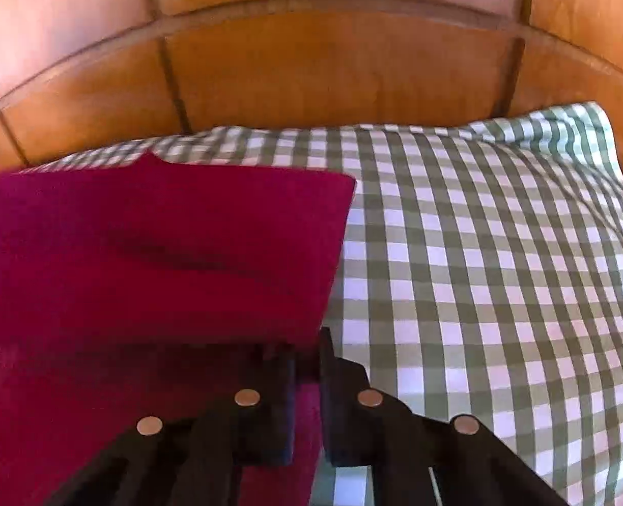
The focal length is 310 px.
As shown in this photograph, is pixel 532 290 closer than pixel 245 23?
Yes

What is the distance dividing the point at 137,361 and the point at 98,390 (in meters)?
0.033

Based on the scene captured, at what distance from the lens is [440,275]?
0.186 metres

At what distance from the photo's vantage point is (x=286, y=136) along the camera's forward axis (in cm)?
29.6

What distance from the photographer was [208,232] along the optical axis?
19.3 centimetres

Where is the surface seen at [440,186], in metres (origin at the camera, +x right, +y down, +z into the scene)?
(0.107, -0.056, 0.239)

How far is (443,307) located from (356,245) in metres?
0.069

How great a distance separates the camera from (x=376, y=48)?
0.291 metres

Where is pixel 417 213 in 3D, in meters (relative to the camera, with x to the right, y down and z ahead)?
(0.078, -0.030, 0.220)

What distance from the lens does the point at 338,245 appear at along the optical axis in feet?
0.637

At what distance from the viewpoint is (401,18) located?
258mm

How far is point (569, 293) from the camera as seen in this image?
16.9 cm

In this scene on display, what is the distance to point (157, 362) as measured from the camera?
14.6 centimetres

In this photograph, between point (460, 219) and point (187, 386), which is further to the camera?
point (460, 219)

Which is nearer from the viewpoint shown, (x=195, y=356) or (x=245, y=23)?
(x=195, y=356)

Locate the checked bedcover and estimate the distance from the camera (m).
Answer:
(481, 277), 0.184 m

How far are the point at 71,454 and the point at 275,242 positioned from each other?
186 millimetres

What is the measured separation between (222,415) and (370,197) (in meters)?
0.194
